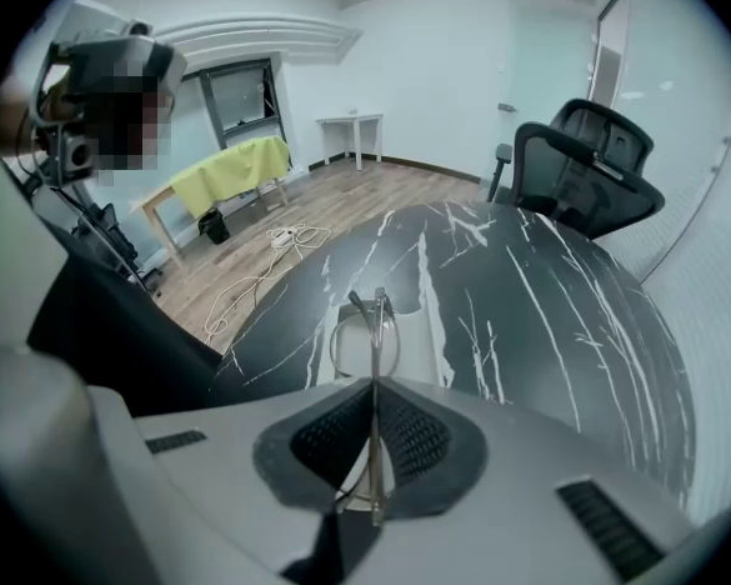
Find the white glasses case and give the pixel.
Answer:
[424, 335]

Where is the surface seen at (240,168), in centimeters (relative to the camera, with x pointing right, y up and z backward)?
(-108.9, 105.7, -126.7)

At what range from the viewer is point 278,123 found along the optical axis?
2020 mm

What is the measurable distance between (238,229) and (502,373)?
218.1 cm

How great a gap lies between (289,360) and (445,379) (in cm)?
14.8

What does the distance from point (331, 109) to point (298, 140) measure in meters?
0.799

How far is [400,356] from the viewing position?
0.554ft

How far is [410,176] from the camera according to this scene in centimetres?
221.2

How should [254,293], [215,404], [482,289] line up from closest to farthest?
[215,404]
[482,289]
[254,293]

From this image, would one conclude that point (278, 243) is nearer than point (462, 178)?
Yes

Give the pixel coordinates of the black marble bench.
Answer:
(569, 303)

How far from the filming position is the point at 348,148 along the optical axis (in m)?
2.820

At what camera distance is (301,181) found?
90.34 inches

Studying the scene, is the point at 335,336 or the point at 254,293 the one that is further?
the point at 254,293

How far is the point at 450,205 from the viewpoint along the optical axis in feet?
1.077

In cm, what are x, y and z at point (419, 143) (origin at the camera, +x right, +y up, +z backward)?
(73.5, 206.6, -211.2)

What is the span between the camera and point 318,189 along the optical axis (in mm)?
2078

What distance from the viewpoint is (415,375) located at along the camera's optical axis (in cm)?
15.7

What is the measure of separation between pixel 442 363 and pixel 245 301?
1265 mm
